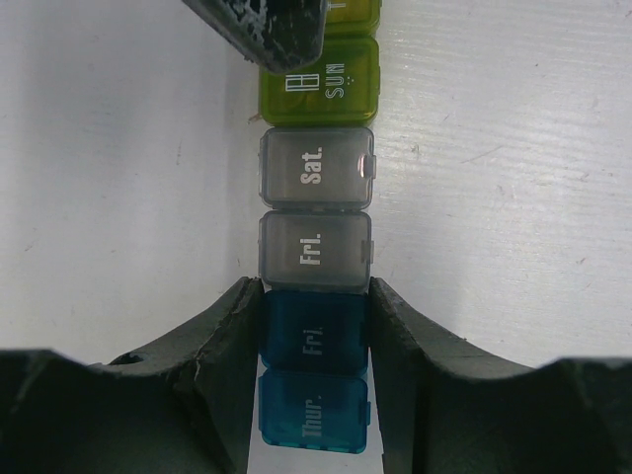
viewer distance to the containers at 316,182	13 cm
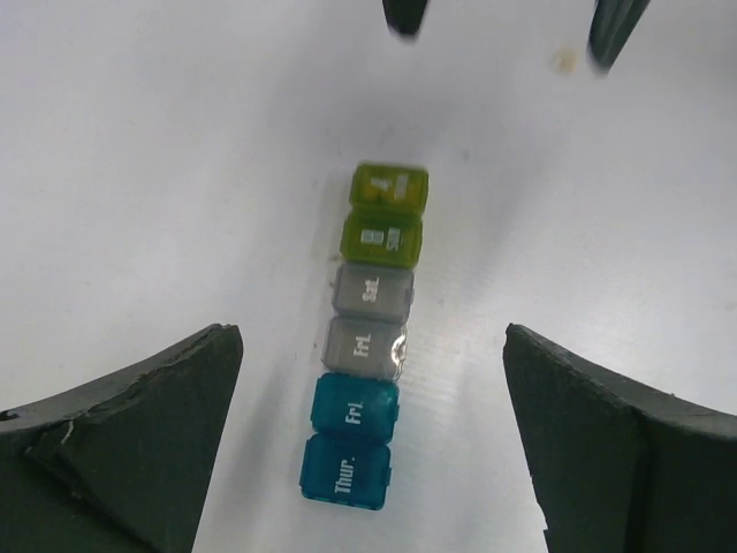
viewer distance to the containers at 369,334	22 cm
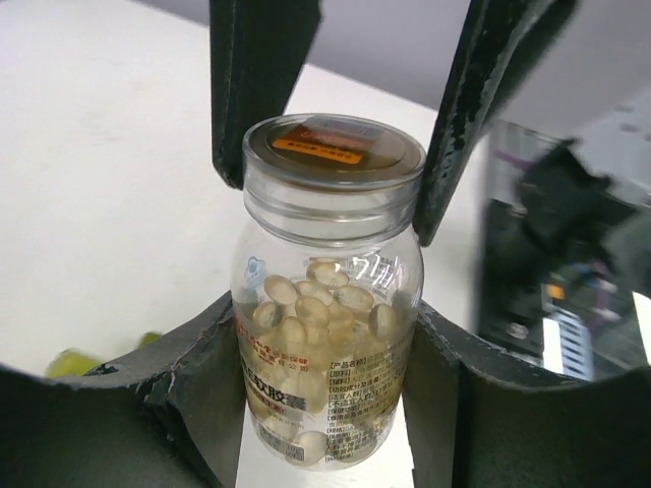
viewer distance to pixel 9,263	33 cm
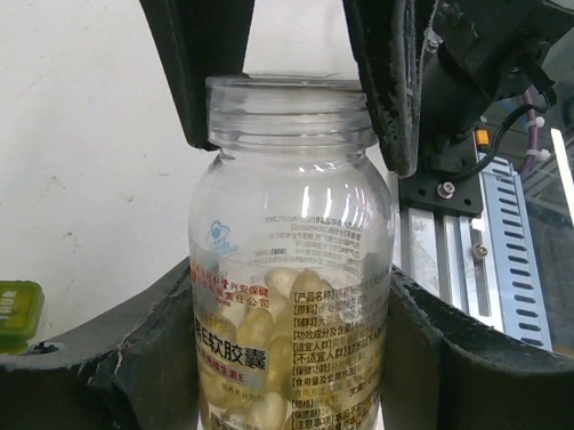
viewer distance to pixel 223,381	10 cm
